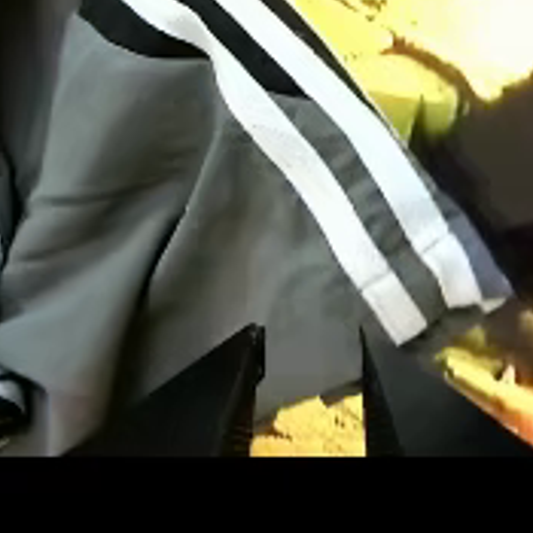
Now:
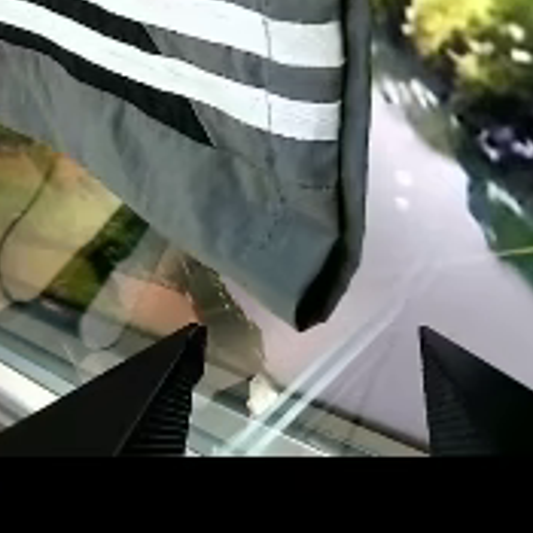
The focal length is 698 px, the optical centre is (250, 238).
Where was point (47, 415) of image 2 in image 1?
on the gripper
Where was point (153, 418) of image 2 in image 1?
on the gripper
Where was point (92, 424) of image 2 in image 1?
on the gripper
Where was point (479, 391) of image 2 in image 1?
on the gripper
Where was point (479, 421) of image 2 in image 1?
on the gripper
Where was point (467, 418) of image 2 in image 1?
on the gripper
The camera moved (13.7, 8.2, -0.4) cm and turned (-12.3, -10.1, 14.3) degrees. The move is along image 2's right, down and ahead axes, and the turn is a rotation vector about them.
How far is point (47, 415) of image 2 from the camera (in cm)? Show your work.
Same point in image 1: it moves with the camera, so can't triangulate
Depth by eye ~ 11.6 cm
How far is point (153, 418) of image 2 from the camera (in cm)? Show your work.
Same point in image 1: it moves with the camera, so can't triangulate
Depth by eye ~ 13.1 cm
